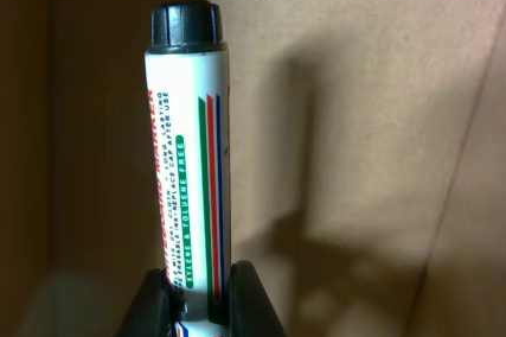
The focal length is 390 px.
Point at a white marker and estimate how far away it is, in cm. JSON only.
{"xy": [187, 52], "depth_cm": 6.4}
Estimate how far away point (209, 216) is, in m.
0.073
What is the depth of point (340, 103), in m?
0.117
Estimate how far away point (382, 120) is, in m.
0.116
